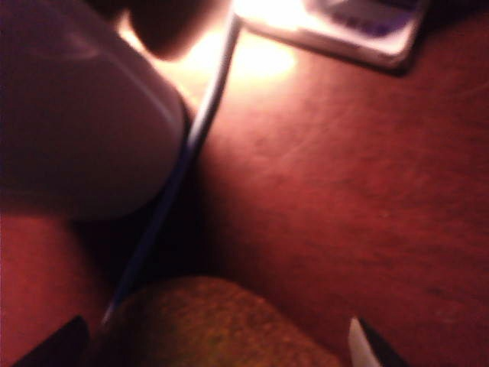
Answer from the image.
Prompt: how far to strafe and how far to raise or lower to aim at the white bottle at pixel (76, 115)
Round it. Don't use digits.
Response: Left by three centimetres, up by five centimetres

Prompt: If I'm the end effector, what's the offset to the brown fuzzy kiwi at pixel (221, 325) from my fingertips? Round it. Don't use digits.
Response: Right by zero centimetres, down by one centimetre, forward by one centimetre

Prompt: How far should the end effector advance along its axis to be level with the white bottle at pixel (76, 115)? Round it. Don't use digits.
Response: One centimetre

